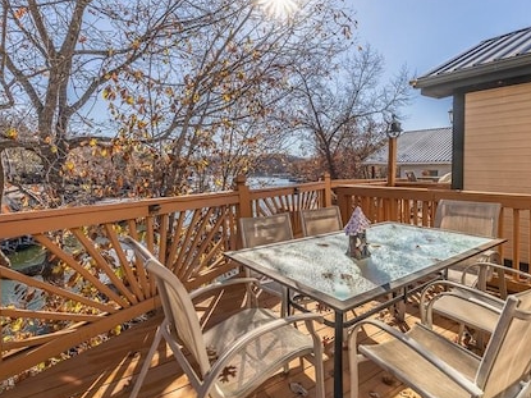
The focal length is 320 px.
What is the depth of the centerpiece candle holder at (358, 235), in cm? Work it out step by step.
Endpoints: (356, 205), (356, 259)
Actual size ≈ 37.9 cm
Apparent size = 259 − 205 = 54 px
Distance = focal length × actual size / apparent size = 320 × 37.9 / 54 = 224.6 cm
